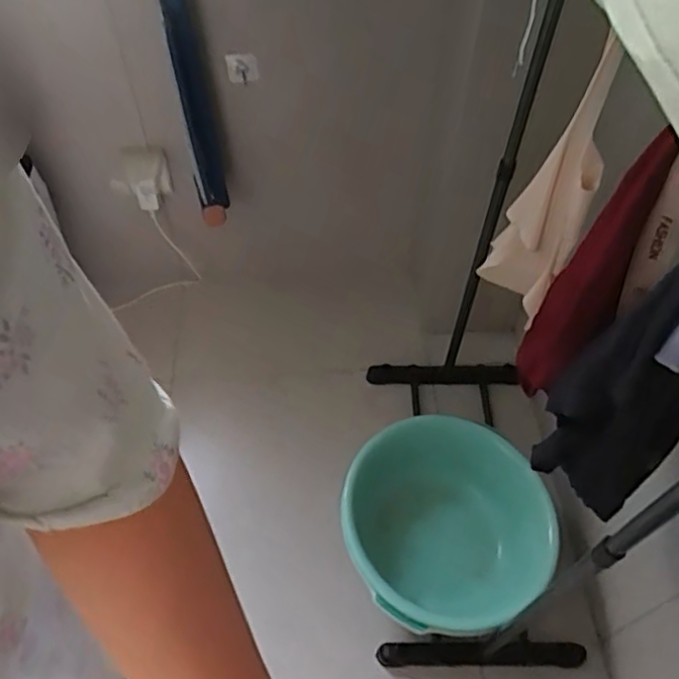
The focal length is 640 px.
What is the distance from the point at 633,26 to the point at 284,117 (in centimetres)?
104.6

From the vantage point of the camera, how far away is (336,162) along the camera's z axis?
4.380 feet

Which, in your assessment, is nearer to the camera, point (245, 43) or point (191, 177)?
point (245, 43)

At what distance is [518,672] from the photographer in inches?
46.38

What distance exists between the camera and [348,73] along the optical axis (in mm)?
1060

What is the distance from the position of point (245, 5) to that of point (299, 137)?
0.994ft

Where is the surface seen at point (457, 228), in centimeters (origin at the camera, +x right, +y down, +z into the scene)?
(25.1, -23.7, 136.8)

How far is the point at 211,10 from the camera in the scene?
112.7 centimetres

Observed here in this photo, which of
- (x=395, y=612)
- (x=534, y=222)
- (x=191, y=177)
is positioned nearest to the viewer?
(x=534, y=222)

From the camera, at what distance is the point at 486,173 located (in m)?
1.16

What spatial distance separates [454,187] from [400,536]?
682mm

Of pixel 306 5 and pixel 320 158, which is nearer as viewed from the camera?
pixel 306 5

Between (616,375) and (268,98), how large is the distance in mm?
911

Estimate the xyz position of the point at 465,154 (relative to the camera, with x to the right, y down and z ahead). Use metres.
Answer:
(0.224, -0.330, 1.137)

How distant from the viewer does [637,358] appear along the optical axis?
56.6cm

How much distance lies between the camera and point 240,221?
160.2cm

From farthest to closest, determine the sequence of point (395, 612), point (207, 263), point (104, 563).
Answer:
point (207, 263) > point (395, 612) > point (104, 563)

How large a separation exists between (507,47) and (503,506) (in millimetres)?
812

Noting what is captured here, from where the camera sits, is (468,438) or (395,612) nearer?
(395,612)

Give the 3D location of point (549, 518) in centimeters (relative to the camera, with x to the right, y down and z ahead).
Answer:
(39.1, 33.4, 120.7)

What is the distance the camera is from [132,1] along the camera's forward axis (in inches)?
42.93

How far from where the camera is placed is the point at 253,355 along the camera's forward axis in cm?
177.7

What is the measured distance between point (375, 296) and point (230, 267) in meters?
0.39
